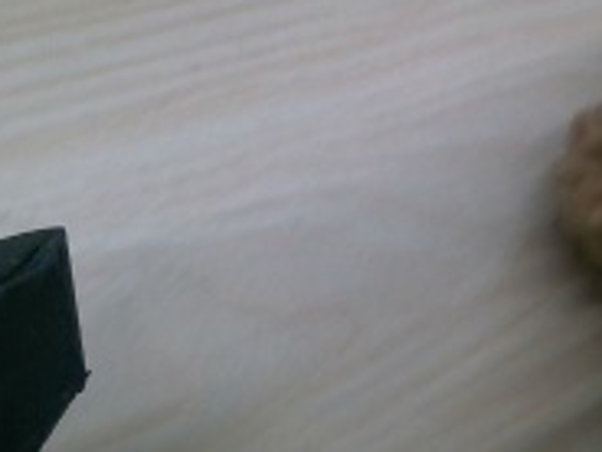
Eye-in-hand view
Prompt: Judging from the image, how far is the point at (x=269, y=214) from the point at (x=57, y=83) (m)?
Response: 0.050 m

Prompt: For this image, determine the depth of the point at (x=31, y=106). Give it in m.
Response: 0.140 m

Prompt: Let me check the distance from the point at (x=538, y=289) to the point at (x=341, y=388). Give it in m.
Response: 0.042 m

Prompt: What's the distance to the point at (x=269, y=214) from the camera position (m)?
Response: 0.134 m

